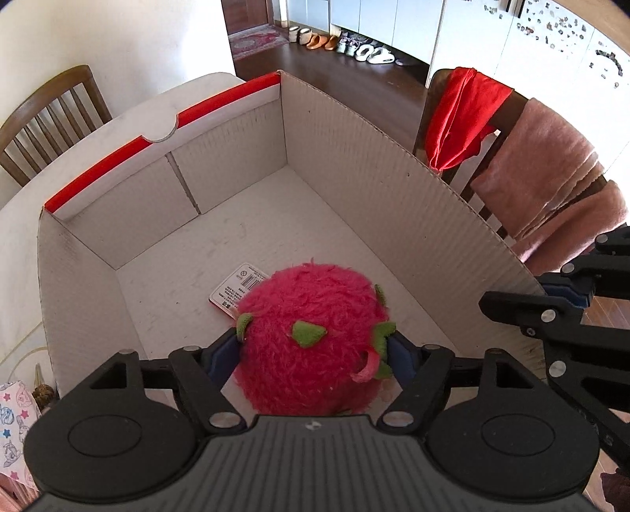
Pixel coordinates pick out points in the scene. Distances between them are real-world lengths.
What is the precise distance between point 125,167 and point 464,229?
0.225 m

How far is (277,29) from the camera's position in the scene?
2.172 metres

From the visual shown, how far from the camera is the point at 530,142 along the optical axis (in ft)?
1.093

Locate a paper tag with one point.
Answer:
[236,290]

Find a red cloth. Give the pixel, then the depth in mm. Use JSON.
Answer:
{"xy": [461, 118], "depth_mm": 402}

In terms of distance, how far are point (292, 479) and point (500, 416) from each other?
50 millimetres

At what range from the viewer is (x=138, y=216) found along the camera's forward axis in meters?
0.219

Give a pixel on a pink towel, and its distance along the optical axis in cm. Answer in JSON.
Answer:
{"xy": [543, 173], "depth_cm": 33.7}

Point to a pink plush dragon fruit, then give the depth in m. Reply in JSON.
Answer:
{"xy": [311, 339], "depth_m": 0.118}

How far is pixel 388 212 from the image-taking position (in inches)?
7.46

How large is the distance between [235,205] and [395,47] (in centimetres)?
209.8

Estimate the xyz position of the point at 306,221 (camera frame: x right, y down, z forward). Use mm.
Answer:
(-5, -35, 255)

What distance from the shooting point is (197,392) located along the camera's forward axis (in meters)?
0.070

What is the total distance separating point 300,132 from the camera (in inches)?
8.75

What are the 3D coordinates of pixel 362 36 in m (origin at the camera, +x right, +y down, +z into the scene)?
(0.386, -1.773, 1.786)

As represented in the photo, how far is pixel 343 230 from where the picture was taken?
0.249m

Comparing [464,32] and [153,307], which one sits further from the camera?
[464,32]

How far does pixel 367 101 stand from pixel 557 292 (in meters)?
1.778

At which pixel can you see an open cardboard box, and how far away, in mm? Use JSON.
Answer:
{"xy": [354, 158], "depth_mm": 186}

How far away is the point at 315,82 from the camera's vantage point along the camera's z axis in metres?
1.677

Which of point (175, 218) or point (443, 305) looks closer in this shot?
point (443, 305)
